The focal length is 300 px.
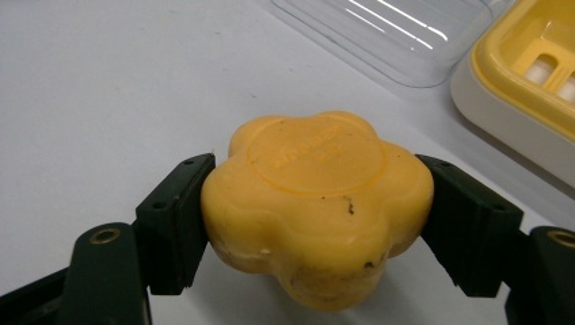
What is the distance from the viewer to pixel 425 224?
83 millimetres

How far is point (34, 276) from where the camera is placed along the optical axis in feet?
0.391

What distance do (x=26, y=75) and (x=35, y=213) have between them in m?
0.087

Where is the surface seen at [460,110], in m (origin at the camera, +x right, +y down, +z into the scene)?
(0.084, -0.025, 0.142)

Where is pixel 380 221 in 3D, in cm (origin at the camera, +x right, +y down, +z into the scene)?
(2.1, 1.4, 6.7)

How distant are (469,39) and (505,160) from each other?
0.076 metres

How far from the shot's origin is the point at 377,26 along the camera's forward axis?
0.590 feet

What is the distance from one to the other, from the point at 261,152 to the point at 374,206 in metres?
0.032

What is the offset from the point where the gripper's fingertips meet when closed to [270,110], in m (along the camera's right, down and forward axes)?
(-0.017, -0.034, 0.042)

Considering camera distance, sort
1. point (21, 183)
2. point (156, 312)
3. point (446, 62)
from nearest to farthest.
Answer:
1. point (156, 312)
2. point (21, 183)
3. point (446, 62)

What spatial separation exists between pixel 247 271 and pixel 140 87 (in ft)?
0.422

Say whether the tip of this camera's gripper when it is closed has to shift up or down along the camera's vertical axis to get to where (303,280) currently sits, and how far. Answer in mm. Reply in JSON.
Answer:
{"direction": "down", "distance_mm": 20}

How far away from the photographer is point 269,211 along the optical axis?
69 millimetres

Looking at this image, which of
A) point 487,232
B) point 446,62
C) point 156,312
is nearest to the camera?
point 487,232

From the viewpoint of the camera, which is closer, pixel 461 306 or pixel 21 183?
pixel 461 306

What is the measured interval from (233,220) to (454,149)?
121mm

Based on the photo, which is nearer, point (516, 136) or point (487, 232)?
point (487, 232)

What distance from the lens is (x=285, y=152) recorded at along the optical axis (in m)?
0.078

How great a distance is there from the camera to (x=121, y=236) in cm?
6.3

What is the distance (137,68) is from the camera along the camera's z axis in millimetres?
167

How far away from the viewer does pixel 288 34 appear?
0.177 metres

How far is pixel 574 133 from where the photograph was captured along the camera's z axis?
4.36 inches

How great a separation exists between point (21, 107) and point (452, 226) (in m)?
0.206

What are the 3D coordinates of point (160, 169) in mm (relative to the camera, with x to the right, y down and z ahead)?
(-60, 4, 140)

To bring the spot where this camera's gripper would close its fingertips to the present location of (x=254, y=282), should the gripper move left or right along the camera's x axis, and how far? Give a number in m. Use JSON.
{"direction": "left", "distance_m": 0.022}

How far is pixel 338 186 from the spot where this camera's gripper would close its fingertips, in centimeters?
4.2

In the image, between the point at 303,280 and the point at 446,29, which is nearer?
the point at 303,280
